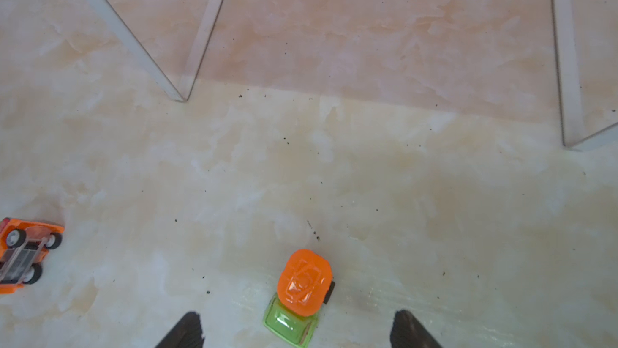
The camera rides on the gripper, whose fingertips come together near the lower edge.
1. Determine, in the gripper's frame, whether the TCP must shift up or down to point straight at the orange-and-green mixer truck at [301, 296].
Down.
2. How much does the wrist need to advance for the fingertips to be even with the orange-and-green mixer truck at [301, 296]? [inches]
Approximately 1.6 inches.
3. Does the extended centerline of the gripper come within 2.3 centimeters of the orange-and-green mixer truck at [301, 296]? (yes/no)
No.
